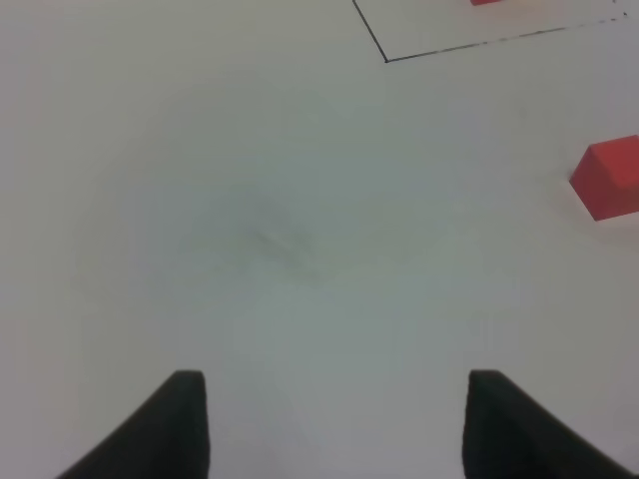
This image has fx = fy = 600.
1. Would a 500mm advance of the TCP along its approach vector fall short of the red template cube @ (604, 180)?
Nope
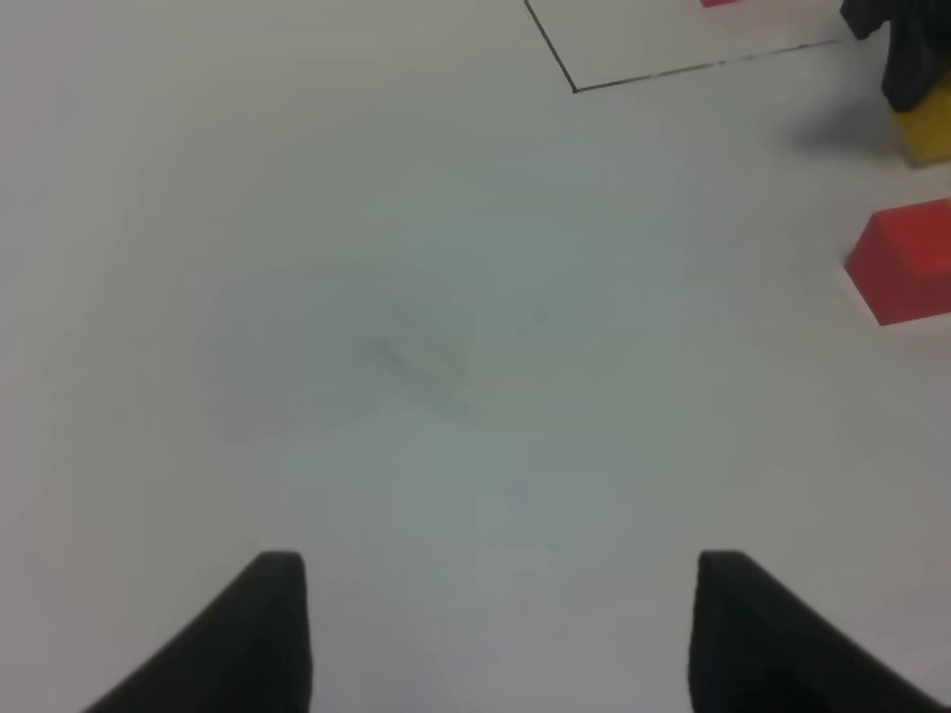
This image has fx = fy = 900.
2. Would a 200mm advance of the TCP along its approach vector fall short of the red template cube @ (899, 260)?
Yep
